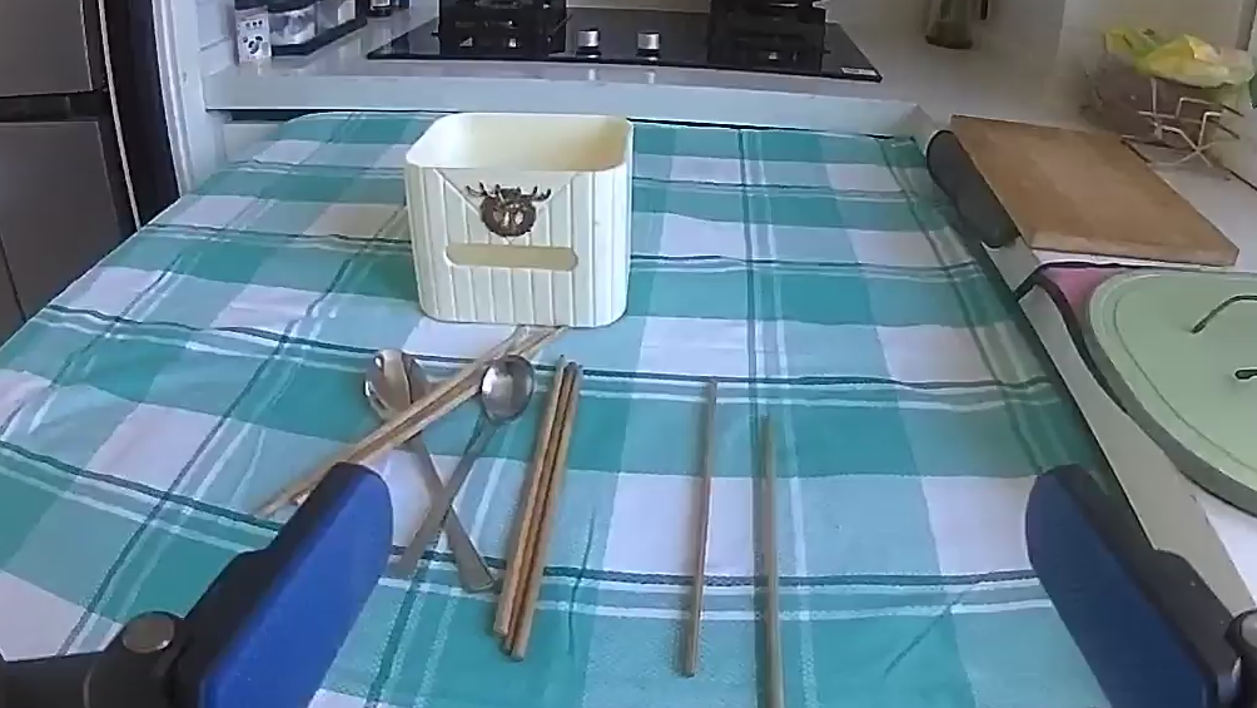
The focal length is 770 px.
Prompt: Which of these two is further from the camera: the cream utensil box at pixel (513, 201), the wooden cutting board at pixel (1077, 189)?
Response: The wooden cutting board.

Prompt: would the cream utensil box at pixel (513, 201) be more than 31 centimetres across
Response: Nope.

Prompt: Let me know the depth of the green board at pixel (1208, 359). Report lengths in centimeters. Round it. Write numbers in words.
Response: Forty-two centimetres.

